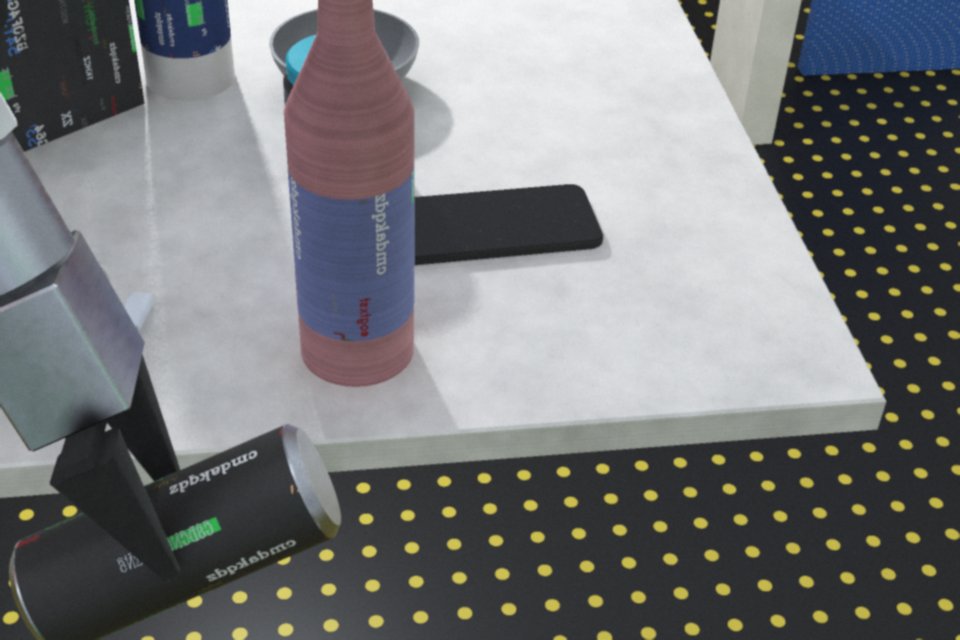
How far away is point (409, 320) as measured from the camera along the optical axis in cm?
87.2

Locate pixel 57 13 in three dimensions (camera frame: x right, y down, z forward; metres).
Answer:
(-0.322, -0.233, 1.025)

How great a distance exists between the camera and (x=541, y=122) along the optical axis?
1126 mm

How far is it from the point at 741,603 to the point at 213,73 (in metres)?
1.017

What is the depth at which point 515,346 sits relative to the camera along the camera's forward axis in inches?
35.91

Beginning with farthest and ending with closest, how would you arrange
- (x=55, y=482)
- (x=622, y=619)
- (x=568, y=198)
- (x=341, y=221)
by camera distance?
(x=622, y=619), (x=568, y=198), (x=341, y=221), (x=55, y=482)

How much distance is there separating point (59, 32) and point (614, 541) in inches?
42.14

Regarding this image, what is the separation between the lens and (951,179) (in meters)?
2.506

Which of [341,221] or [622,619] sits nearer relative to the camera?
[341,221]

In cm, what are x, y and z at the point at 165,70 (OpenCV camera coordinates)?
(-26.1, -20.7, 111.7)

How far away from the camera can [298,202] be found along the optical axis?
798 mm

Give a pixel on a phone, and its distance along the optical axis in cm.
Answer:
(503, 224), 100.2 cm

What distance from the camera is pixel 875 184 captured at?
2.485 meters

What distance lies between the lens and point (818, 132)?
2614mm

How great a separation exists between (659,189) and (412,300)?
0.279 m

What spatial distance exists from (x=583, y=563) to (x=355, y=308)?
103.6 centimetres

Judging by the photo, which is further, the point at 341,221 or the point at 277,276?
the point at 277,276

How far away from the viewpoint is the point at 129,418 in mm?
586
